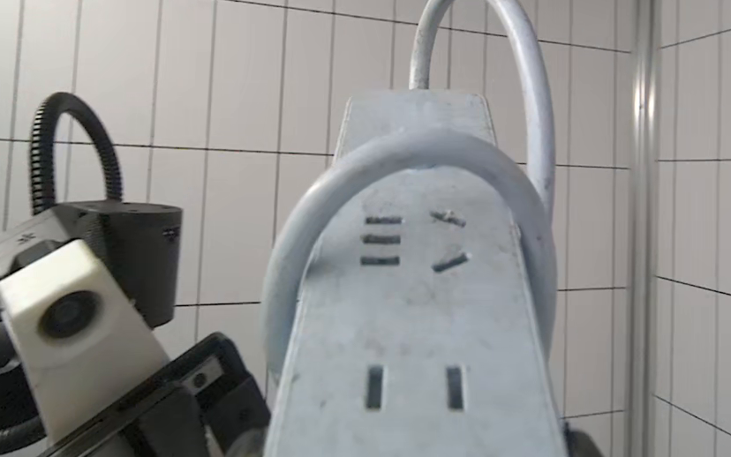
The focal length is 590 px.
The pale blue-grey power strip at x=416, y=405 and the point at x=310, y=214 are 46 mm apart.
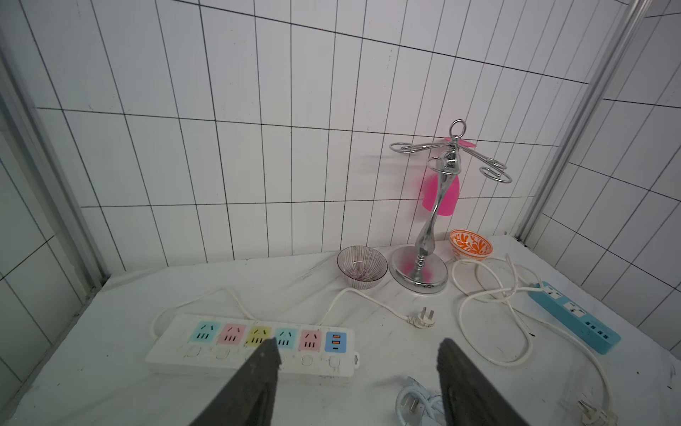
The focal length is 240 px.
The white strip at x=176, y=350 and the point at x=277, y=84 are 429 mm apart.
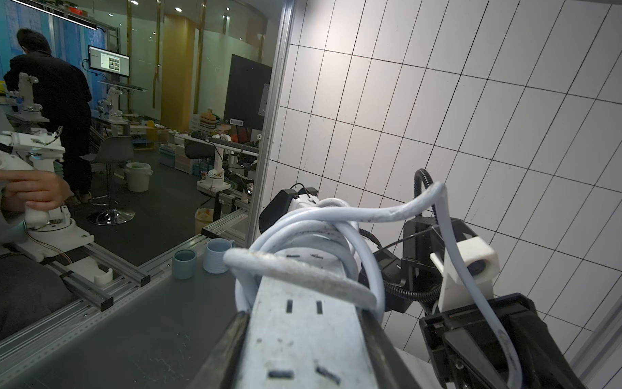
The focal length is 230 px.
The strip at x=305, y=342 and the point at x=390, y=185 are 667 mm apart.
